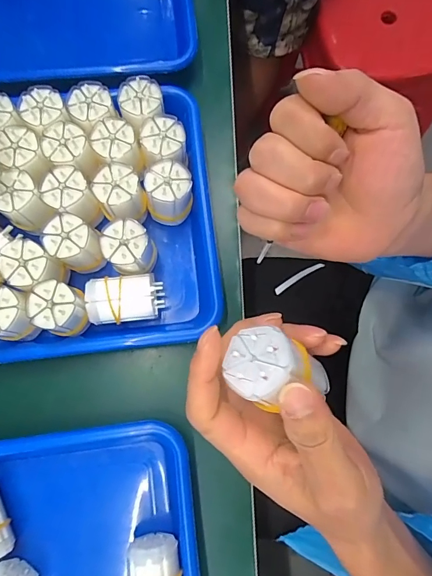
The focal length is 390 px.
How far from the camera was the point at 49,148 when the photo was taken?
0.328m

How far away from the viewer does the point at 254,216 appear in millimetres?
227

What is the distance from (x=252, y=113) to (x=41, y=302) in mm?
776

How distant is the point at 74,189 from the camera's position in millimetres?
323

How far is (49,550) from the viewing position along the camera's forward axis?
32.9cm

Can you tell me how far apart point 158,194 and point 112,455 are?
227 millimetres

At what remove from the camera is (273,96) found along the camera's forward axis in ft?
2.948

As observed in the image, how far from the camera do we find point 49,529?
0.331 meters

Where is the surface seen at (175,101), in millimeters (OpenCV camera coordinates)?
(-39, -181, 382)

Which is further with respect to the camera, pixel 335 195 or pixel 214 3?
pixel 214 3

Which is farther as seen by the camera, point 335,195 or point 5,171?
point 5,171

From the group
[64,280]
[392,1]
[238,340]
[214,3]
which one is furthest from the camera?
[392,1]

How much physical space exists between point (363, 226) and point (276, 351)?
0.319ft

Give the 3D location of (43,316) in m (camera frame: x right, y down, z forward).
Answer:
(-0.133, 0.022, 0.304)

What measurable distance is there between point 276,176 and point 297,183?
1.2cm

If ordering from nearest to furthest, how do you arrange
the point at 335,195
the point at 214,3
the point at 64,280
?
the point at 335,195 → the point at 64,280 → the point at 214,3

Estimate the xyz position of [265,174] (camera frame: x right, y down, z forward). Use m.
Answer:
(0.027, -0.062, 0.215)

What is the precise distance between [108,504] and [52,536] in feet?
0.169

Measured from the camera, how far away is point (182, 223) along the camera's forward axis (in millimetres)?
376

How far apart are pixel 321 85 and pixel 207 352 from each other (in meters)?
0.144

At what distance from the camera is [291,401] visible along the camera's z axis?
0.192m

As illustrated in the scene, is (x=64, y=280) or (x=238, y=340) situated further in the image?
(x=64, y=280)

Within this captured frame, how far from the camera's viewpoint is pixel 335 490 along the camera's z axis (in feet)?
0.619
